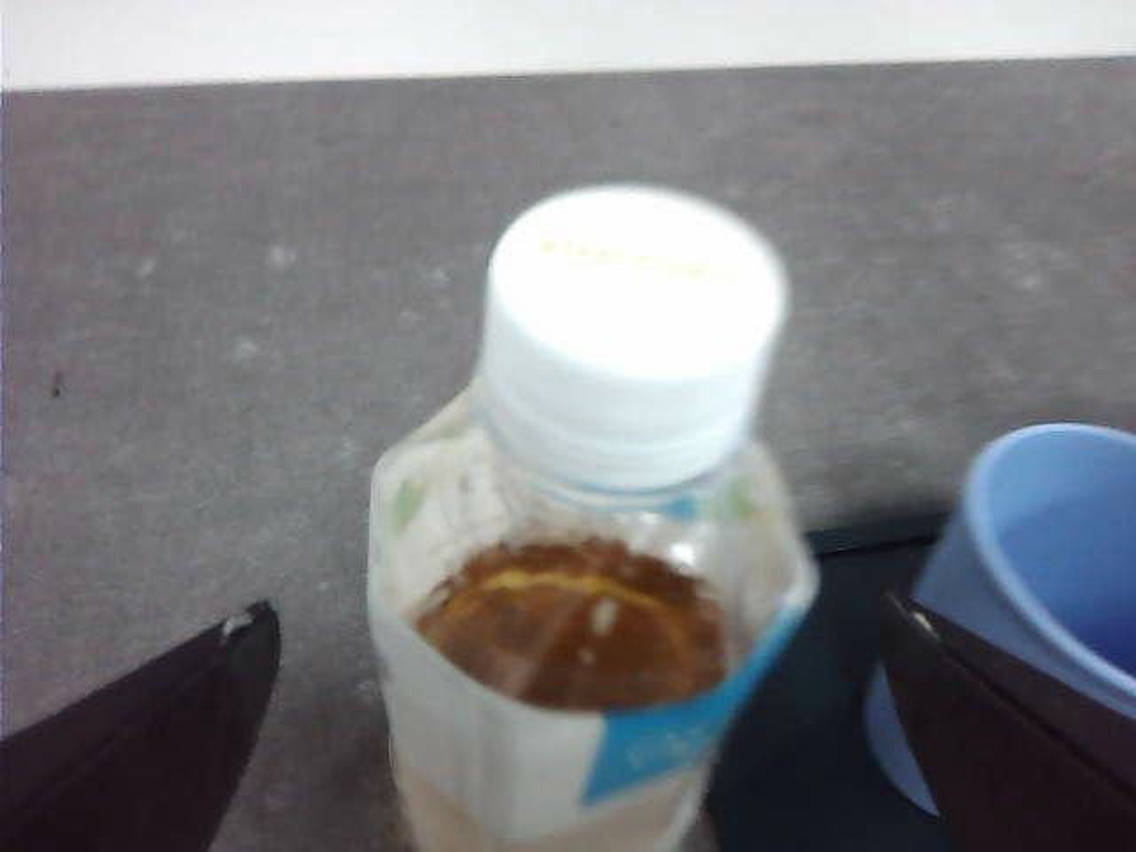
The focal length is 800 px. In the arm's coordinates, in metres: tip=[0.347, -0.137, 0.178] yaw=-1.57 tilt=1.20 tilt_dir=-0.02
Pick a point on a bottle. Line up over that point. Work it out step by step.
Bottle: pixel (586, 588)
Going straight down, the gripper lands at: (587, 620)
Gap right in the picture ≈ -0.001 m
Gap up in the picture ≈ 0.002 m
Picture right, in the arm's axes = (cos(yaw), sin(yaw)) = (cos(-1.57), sin(-1.57)) = (0.001, -1.000)
Picture up, in the arm's axes = (-sin(yaw), cos(yaw)) = (1.000, 0.001)
Move = gap right · picture right + gap up · picture up = -0.001 · (0.001, -1.000) + 0.002 · (1.000, 0.001) = (0.002, 0.001) m
Goal = tip + move = (0.347, -0.137) + (0.002, 0.001) = (0.349, -0.136) m
Length of the move = √(0.002² + 0.001²) = 0.002 m
Lined up before the move (within 0.02 m)? 0.002 < 0.02, so yes
